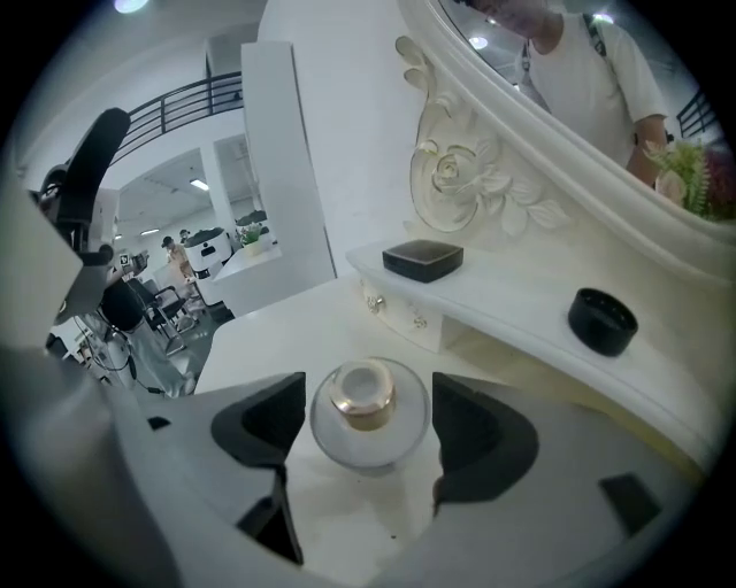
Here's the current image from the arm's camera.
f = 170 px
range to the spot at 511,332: 8.8 cm
